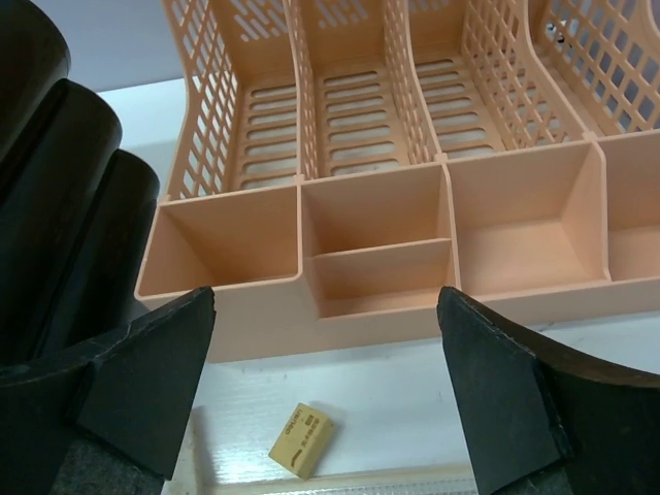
the depth at the yellow eraser near [301, 440]?
Answer: 21.3 centimeters
Taking depth into account, what's the distance between the spot at pixel [253, 454] and the yellow eraser near [301, 440]?
Answer: 3.4 centimeters
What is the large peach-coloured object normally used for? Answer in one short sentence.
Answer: It is used for storing and sorting files and small items.
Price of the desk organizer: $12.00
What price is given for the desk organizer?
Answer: $12.00
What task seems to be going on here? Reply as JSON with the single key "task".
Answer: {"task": "picking up the small block, perhaps to put it in the organizer"}
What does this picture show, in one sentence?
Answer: A black two-fingered gripper is above a white surface with a small yellowish block lying in front of a peach-coloured plastic organizer with several compartments.
